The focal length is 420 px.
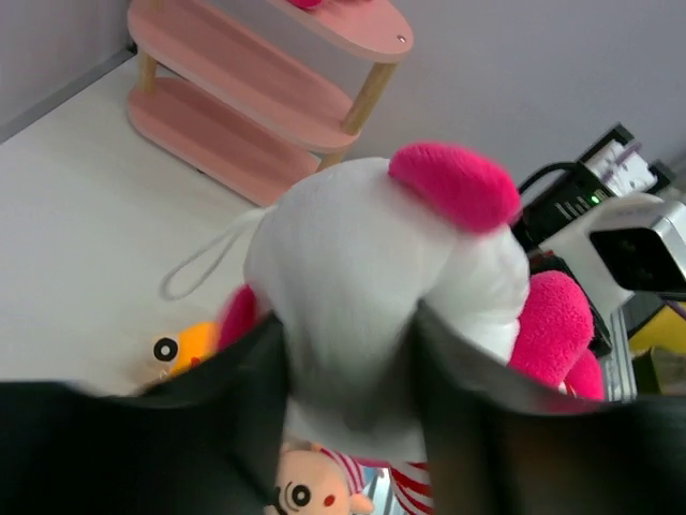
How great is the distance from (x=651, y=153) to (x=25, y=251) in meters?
1.021

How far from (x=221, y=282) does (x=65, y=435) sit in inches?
25.69

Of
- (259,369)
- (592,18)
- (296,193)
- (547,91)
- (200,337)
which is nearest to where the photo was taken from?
(259,369)

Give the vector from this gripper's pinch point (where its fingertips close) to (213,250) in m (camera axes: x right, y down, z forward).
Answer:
(-0.223, -0.032, 0.539)

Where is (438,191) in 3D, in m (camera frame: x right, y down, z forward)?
(0.023, -0.017, 0.108)

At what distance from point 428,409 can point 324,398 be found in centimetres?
2.6

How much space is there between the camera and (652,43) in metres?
0.627

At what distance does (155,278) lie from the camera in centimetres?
62.3

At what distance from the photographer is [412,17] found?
695mm

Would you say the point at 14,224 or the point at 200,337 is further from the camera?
the point at 14,224

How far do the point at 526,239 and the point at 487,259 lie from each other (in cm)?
21.9

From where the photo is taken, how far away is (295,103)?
665 millimetres

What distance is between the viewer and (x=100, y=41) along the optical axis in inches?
30.14

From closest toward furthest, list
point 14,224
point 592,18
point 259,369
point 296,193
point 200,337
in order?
point 259,369, point 296,193, point 200,337, point 14,224, point 592,18

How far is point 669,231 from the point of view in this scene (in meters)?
0.197

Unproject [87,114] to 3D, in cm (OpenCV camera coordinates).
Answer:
(-45.5, -25.0, 72.1)

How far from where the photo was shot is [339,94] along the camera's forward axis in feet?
2.384

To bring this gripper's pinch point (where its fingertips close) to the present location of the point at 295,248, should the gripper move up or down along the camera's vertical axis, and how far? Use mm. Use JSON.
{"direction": "up", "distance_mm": 22}

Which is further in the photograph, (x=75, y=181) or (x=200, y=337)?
(x=75, y=181)

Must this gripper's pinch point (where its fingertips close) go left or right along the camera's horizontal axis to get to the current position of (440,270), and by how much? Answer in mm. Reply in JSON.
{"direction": "right", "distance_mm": 22}

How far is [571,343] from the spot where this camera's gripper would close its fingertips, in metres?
0.086

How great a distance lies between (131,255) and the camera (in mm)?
624

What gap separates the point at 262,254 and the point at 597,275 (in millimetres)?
222

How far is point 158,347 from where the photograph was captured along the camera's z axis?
510 millimetres

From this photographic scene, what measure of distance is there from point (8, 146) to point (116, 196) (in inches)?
6.60

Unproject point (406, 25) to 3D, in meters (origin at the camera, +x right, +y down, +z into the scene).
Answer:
(0.083, -0.333, 0.594)

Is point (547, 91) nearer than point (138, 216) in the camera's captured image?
No
